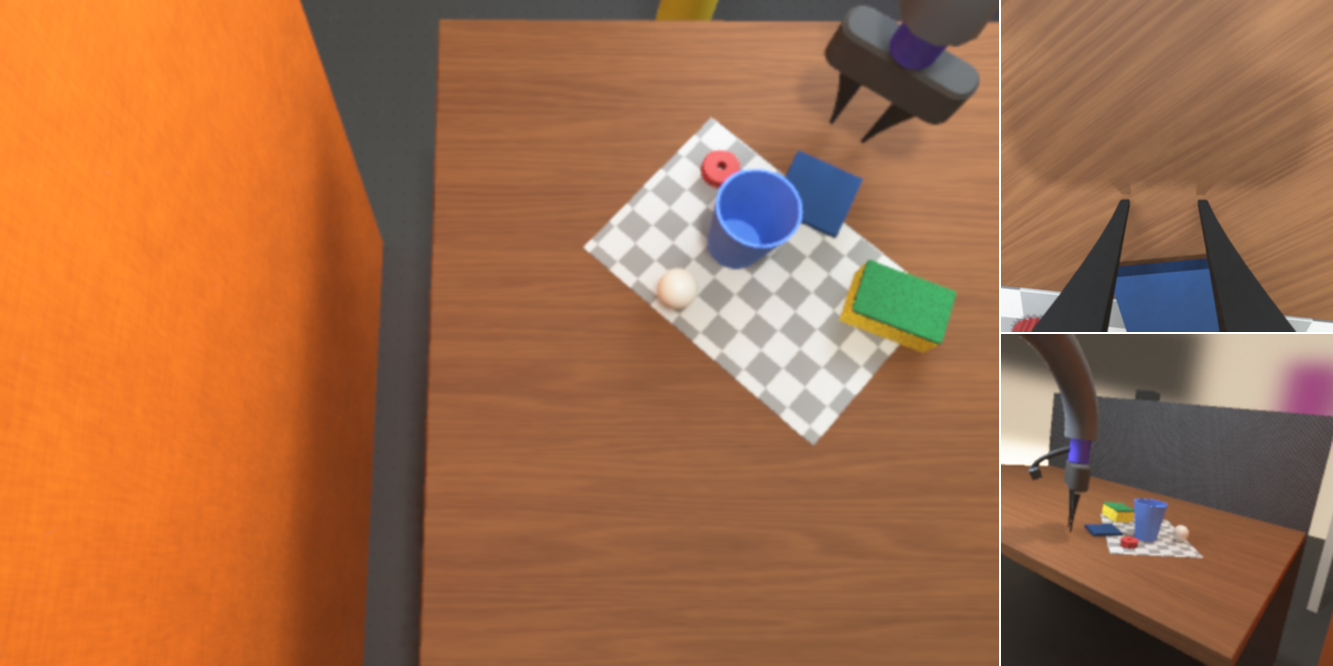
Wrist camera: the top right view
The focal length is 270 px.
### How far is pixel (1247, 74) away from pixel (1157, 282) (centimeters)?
13.2cm.

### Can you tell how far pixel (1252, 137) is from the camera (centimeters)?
13.8cm.

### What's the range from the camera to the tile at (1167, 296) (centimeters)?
17.6cm.

